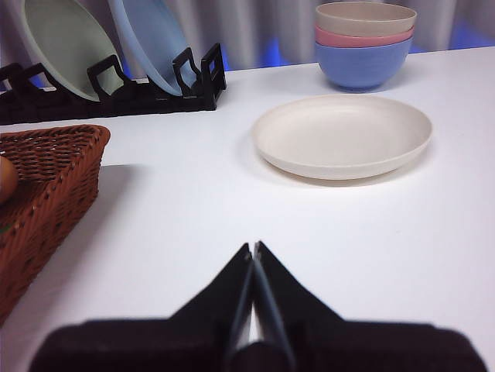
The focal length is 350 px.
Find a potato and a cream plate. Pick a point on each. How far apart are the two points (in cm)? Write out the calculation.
Potato: pixel (7, 180), depth ≈ 33.2 cm
Cream plate: pixel (344, 136), depth ≈ 43.8 cm
Offset in the image plane ≈ 35.2 cm
Depth offset = 43.8 - 33.2 = 10.6 cm
Distance = √(offset in the image plane² + depth offset²) = √(35.2² + 10.6²) = 36.8 cm
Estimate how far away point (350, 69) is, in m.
0.532
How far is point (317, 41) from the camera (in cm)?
55.4
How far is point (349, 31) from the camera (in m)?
0.496
